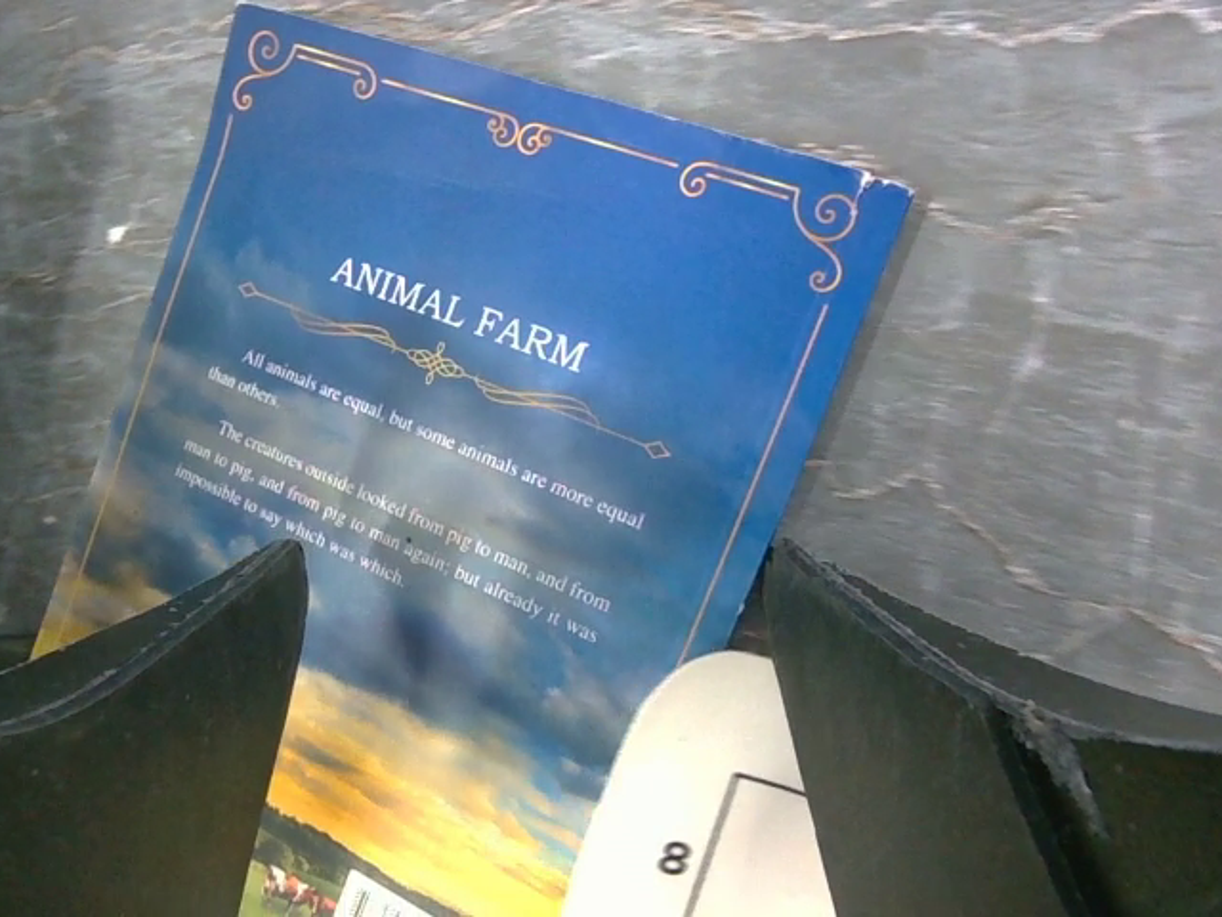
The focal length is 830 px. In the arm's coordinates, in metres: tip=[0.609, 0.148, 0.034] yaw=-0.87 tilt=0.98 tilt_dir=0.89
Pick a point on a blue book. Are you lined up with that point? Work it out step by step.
Blue book: at (514, 295)
Spot straight below the gripper: (555, 550)
Offset right in the picture ~ -0.007 m
Offset up in the picture ~ 0.050 m
Picture right, in the arm's axes = (cos(yaw), sin(yaw)) = (cos(-0.87), sin(-0.87)) = (0.645, -0.764)
Picture up, in the arm's axes = (-sin(yaw), cos(yaw)) = (0.764, 0.645)
Move = offset right * picture right + offset up * picture up = -0.007 * (0.645, -0.764) + 0.050 * (0.764, 0.645) = (0.034, 0.038) m
New position = tip + move = (0.609, 0.148) + (0.034, 0.038) = (0.643, 0.186) m
Distance to move = sqrt(0.034**2 + 0.038**2) = 0.051 m
Lined up (within 0.02 m)? 0.051 >= 0.02, so no
